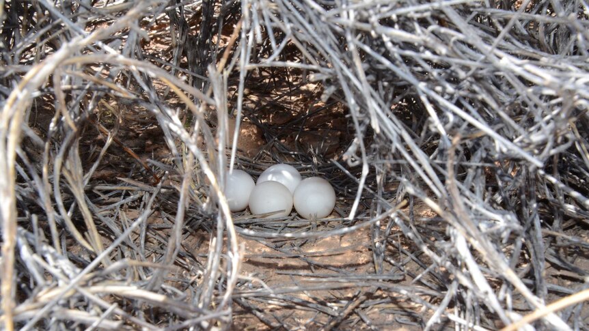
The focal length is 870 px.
Input: Please tell me the depth of the white egg @ (270,199) as seen from the camera.
A. 38 cm
B. 79 cm
C. 115 cm
D. 55 cm
Output: D
Input: Which would the camera see as farther away: the surface at (541,39) or the surface at (294,199)?
A. the surface at (541,39)
B. the surface at (294,199)
Output: B
Input: Let me know the depth of the surface at (485,149).
A. 202 cm
B. 43 cm
C. 93 cm
Output: B
Input: Tell me the distance from the viewpoint to the egg cluster.
A. 55 cm
B. 108 cm
Output: A
Input: Is the surface at (288,136) in excess of 33 cm from the lens?
A. Yes
B. No
Output: A
Input: What is the direct line distance between the surface at (294,199) and the egg cluster @ (279,192)? Roughly is fine.
Output: 1 cm
